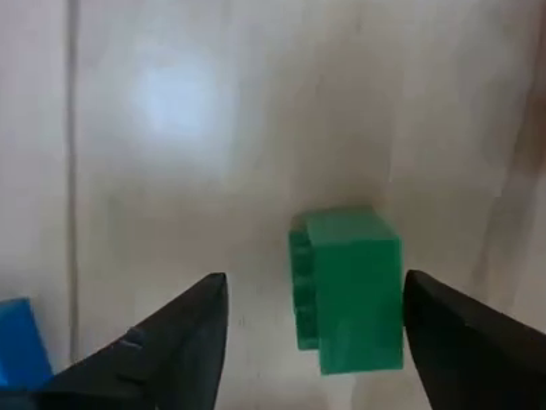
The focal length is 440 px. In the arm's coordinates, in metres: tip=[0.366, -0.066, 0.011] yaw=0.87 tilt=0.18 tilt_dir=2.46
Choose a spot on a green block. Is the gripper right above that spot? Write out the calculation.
Green block: pixel (344, 243)
Spot straight below the gripper: (326, 294)
Error right in the picture ≈ 0.003 m
Error up in the picture ≈ 0.015 m
Picture right, in the arm's axes = (cos(yaw), sin(yaw)) = (cos(0.87), sin(0.87)) = (0.645, 0.764)
Picture up, in the arm's axes = (-sin(yaw), cos(yaw)) = (-0.764, 0.645)
Move = error right * picture right + error up * picture up = 0.003 * (0.645, 0.764) + 0.015 * (-0.764, 0.645) = (-0.010, 0.012) m
New position = tip + move = (0.366, -0.066) + (-0.010, 0.012) = (0.356, -0.054) m
Length of the move = sqrt((-0.010)^2 + 0.012^2) = 0.016 m
Lined up (within 0.02 m)? 0.016 < 0.02, so yes
